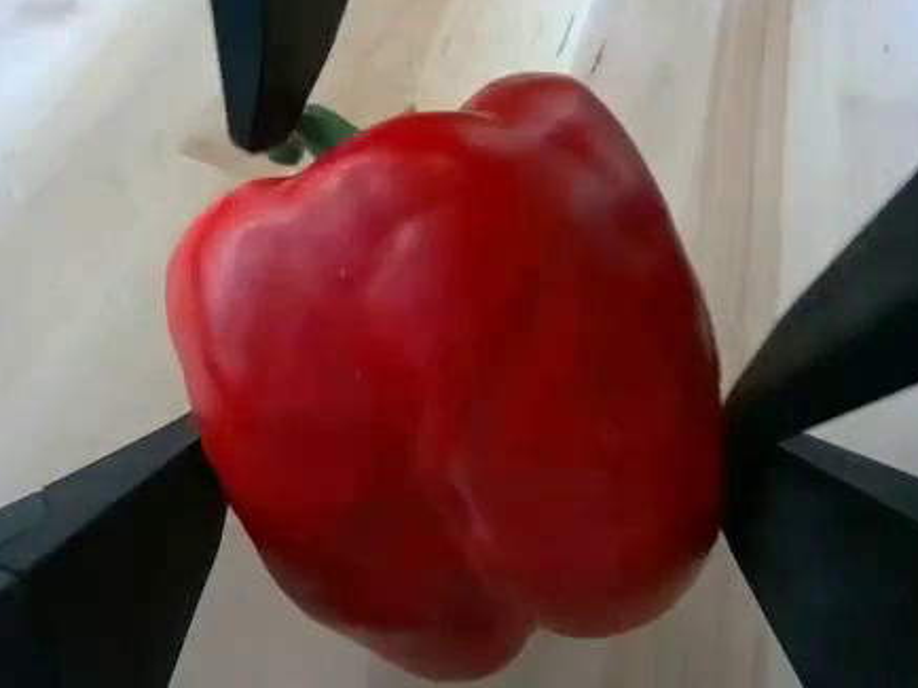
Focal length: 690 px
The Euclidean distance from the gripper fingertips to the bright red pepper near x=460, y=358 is 41 mm.
